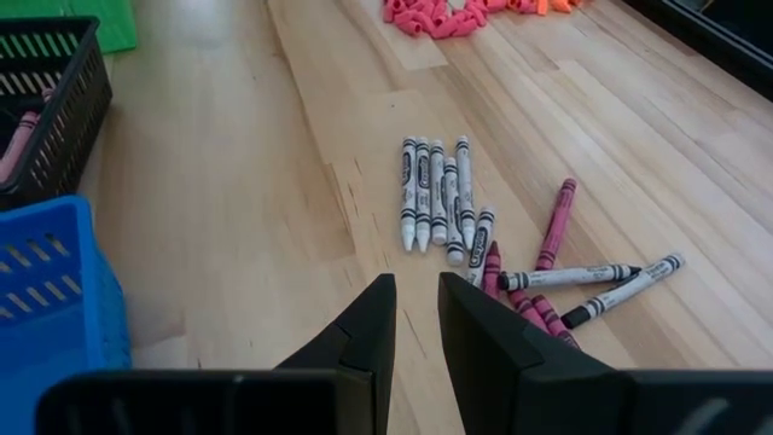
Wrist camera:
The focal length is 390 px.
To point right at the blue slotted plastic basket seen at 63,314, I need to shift 16.6 cm to the left and 5.3 cm down.
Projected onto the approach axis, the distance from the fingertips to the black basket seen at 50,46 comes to 18.7 cm.
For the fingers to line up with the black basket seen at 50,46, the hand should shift 23.3 cm to the left.
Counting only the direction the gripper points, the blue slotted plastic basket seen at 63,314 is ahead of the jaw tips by 6.4 cm.
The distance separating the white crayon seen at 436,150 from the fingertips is 17.2 cm.
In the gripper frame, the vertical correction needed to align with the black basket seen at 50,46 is 7.3 cm up.
